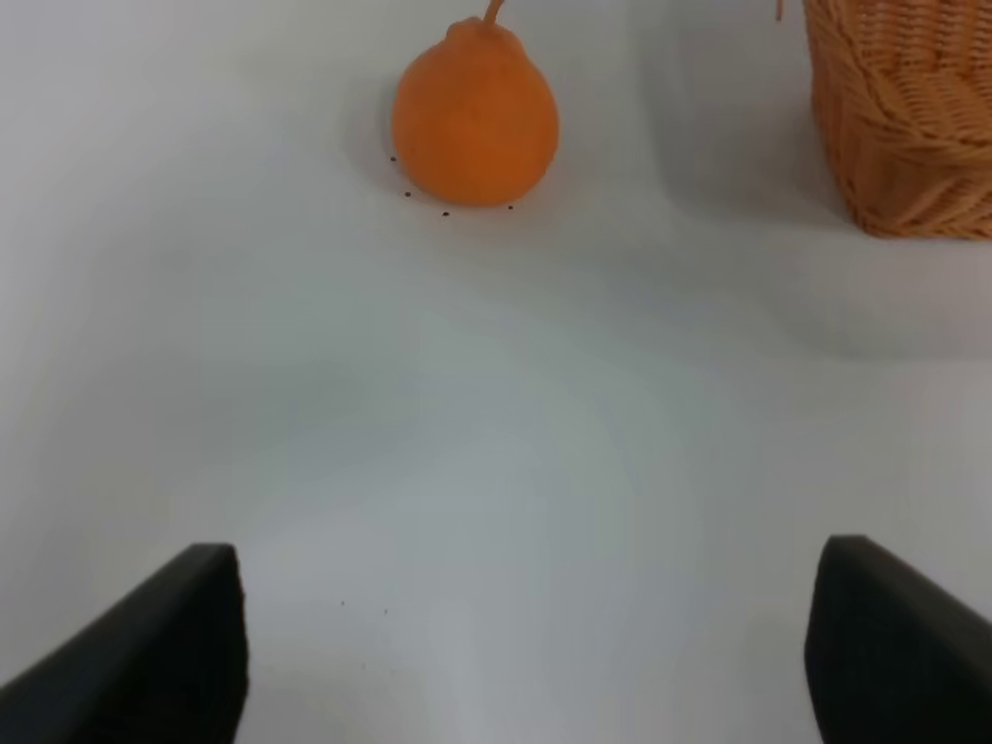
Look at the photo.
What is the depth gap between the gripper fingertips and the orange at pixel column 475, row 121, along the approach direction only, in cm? 35.5 centimeters from the fingertips.
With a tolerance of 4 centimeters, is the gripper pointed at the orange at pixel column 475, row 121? Yes
